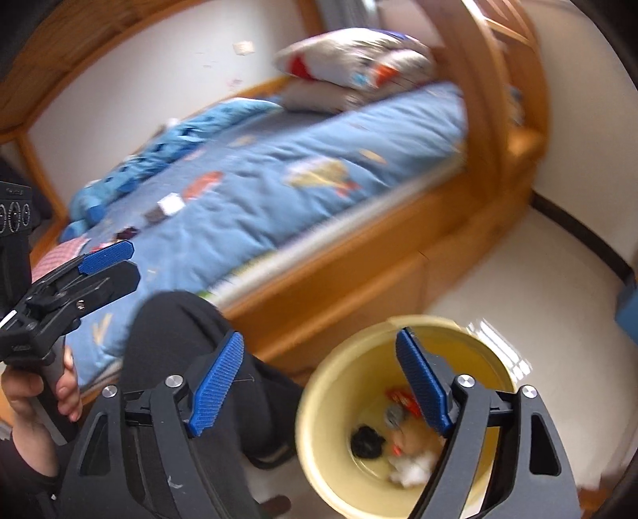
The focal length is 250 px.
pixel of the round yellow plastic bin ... (327, 395)
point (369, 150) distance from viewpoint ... 39.9 cm
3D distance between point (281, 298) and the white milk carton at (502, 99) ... no white milk carton in view
